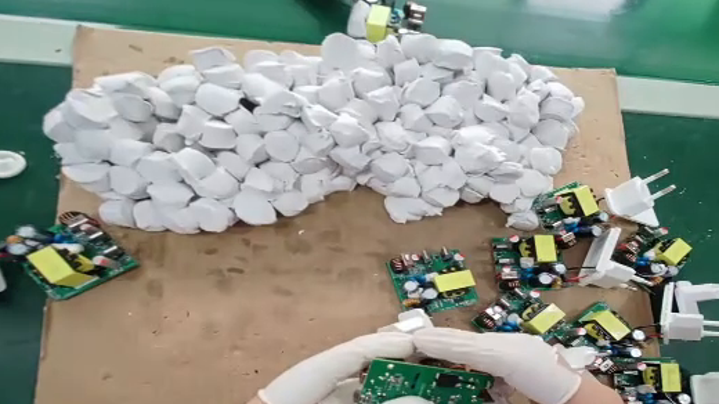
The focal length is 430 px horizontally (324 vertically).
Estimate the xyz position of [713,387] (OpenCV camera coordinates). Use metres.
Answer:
(0.234, 0.155, 0.226)

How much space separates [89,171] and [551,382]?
0.888 ft

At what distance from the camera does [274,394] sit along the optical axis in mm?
146

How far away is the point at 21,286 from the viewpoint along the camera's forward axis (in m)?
0.268

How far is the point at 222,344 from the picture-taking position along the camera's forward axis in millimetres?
250

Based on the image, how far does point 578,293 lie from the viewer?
0.888 ft

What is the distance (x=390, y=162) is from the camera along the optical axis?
273 millimetres

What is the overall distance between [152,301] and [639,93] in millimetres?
403

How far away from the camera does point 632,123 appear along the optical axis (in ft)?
1.146

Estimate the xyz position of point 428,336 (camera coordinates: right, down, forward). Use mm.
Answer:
(25, 65, 151)

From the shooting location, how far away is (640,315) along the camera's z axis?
266 mm

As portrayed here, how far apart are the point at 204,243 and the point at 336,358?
161 millimetres

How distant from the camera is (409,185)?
278 mm

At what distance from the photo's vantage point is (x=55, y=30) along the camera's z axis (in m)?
0.353

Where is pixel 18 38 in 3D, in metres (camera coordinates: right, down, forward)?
(-0.204, -0.122, 0.351)
